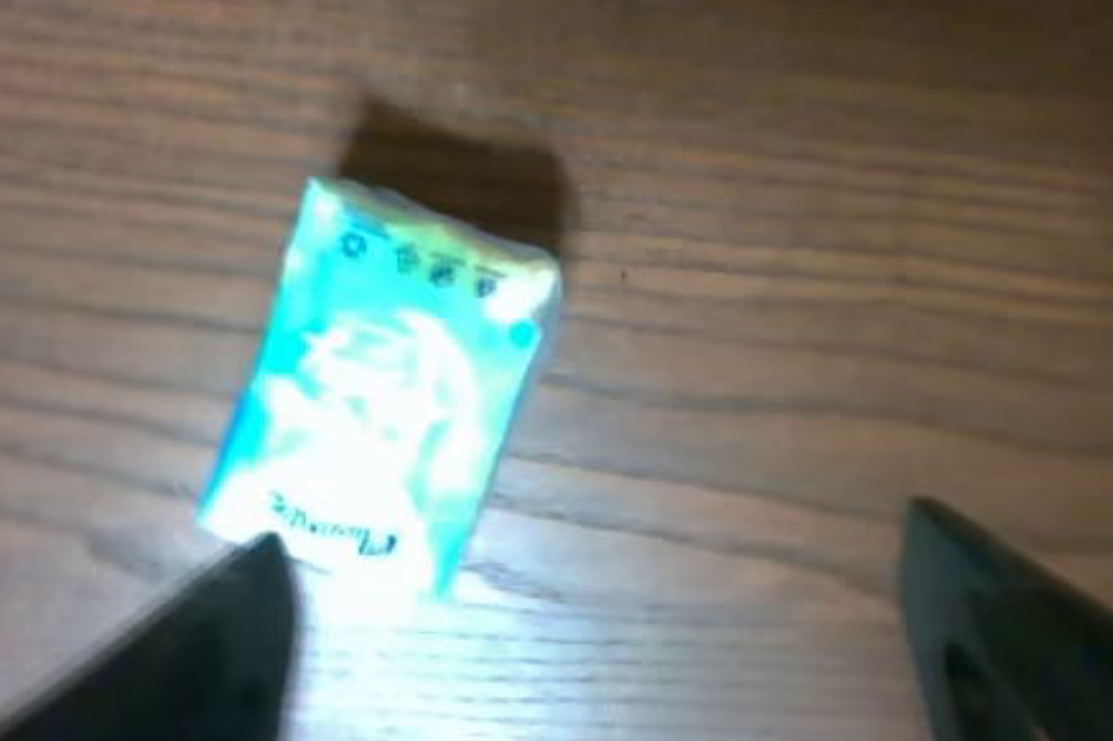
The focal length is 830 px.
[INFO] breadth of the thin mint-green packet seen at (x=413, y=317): 1.9in.
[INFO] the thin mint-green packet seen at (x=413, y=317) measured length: 2.9in.
